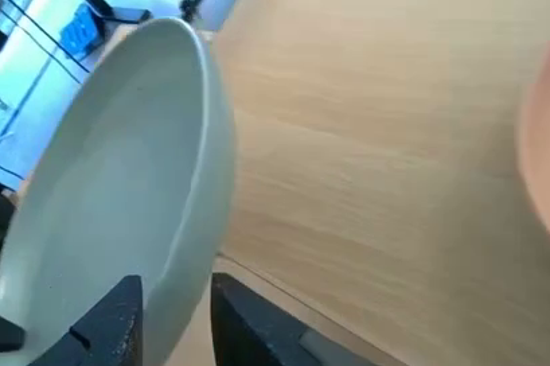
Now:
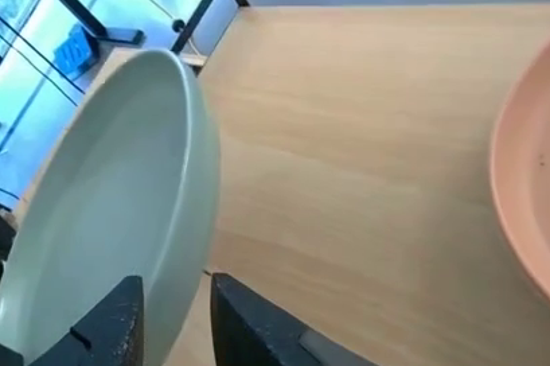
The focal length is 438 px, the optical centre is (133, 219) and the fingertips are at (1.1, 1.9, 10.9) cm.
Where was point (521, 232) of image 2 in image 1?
out of view
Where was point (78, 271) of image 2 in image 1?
[84, 251]
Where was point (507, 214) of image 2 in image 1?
[537, 186]
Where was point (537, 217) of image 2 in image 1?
out of view
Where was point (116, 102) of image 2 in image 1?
[122, 76]
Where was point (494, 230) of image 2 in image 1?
[520, 204]
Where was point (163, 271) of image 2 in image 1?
[176, 256]
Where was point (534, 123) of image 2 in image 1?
out of view
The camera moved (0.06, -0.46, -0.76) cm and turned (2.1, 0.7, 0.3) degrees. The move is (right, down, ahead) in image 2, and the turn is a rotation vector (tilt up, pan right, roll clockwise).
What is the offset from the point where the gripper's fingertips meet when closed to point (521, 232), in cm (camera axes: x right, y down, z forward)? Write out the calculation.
Match in image 1: out of view, so can't triangulate
Estimated depth: about 16.6 cm
Right of the camera: about 14.9 cm
Down from the camera: about 0.5 cm
From the fingertips = (right, down, depth) - fingertips = (14.9, 0.5, 16.6) - (1.1, 1.9, 10.9) = (13.8, -1.4, 5.7) cm
Between the fingers? no
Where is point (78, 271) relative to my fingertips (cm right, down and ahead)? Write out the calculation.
Match in image 1: (84, 251)
Lens distortion: small
Corrected for the turn = (84, 251) rotated by (-2.1, -0.7, -0.3) degrees = (79, 268)
Parallax in y = 268 - 271 = -3 px, too small to triangulate
Estimated depth: about 23.5 cm
Right of the camera = (x - centre x) * depth / focal length = (78 - 133) * 23.5 / 438 = -3.0 cm
Down from the camera = (y - centre y) * depth / focal length = (271 - 219) * 23.5 / 438 = 2.8 cm
From the fingertips = (right, down, depth) - fingertips = (-3.0, 2.8, 23.5) - (1.1, 1.9, 10.9) = (-4.1, 0.9, 12.6) cm
Between the fingers? no
